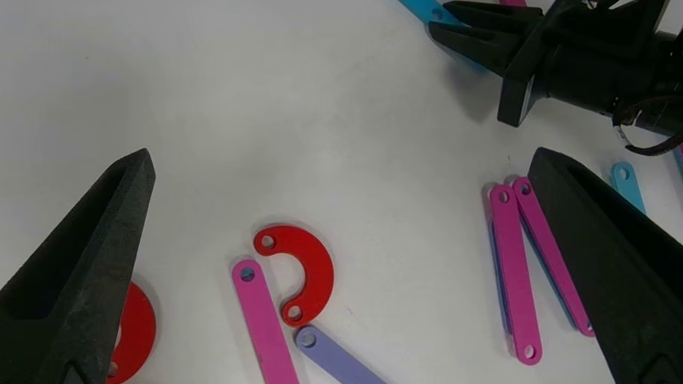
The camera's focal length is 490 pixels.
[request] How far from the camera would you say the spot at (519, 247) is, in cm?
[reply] 36.7 cm or so.
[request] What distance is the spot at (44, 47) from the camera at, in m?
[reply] 0.312 m.
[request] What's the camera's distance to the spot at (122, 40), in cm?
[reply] 32.6 cm from the camera.
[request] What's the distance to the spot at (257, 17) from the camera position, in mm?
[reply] 354 mm, roughly.
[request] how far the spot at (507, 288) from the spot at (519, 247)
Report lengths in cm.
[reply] Approximately 3.1 cm.
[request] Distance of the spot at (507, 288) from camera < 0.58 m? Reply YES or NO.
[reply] YES
